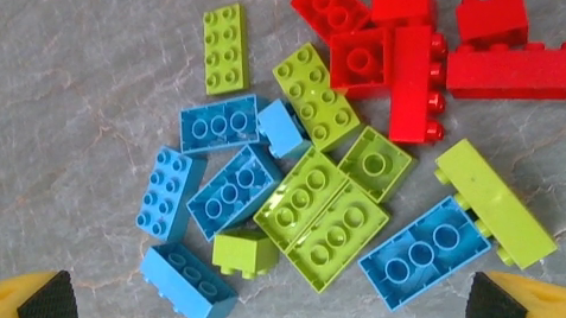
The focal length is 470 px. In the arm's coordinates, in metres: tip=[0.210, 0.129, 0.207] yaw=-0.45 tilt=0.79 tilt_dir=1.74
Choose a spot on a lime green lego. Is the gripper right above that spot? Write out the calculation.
Lime green lego: at (504, 220)
Going straight down, the gripper lands at: (439, 232)
Error right in the image: about 0.033 m
Error up in the image: about 0.007 m
Image right, in the arm's axes = (cos(yaw), sin(yaw)) = (cos(-0.45), sin(-0.45)) = (0.900, -0.435)
Image up, in the arm's axes = (-sin(yaw), cos(yaw)) = (0.435, 0.900)
Move = error right * image right + error up * image up = 0.033 * (0.900, -0.435) + 0.007 * (0.435, 0.900) = (0.033, -0.008) m
Target = tip + move = (0.210, 0.129) + (0.033, -0.008) = (0.243, 0.121) m
Distance to move = sqrt(0.033^2 + (-0.008)^2) = 0.034 m
Lined up (within 0.02 m)? 0.034 >= 0.02, so no
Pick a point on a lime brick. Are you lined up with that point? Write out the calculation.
Lime brick: at (224, 33)
Going straight down, the gripper lands at: (439, 232)
Error right in the image: about -0.142 m
Error up in the image: about 0.136 m
Image right, in the arm's axes = (cos(yaw), sin(yaw)) = (cos(-0.45), sin(-0.45)) = (0.900, -0.435)
Image up, in the arm's axes = (-sin(yaw), cos(yaw)) = (0.435, 0.900)
Move = error right * image right + error up * image up = -0.142 * (0.900, -0.435) + 0.136 * (0.435, 0.900) = (-0.069, 0.184) m
Target = tip + move = (0.210, 0.129) + (-0.069, 0.184) = (0.141, 0.313) m
Distance to move = sqrt((-0.069)^2 + 0.184^2) = 0.197 m
Lined up (within 0.02 m)? 0.197 >= 0.02, so no
